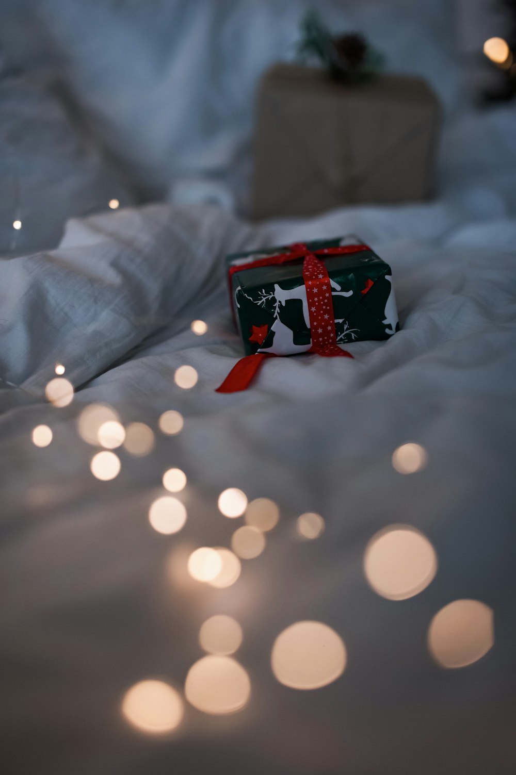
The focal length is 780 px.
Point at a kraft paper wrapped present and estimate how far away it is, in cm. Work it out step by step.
Position in the image: (340, 142)
Endpoints: (255, 151), (438, 128)
Size in the image = √((438 − 255)² + (151 − 128)²) = 184 px
Actual size ≈ 22.0 cm
Distance from the camera = focal length × actual size ÷ size in the image = 780 × 22.0 ÷ 184 = 93.3 cm
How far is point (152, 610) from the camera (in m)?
0.402
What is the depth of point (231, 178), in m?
0.990
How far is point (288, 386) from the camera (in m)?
0.527
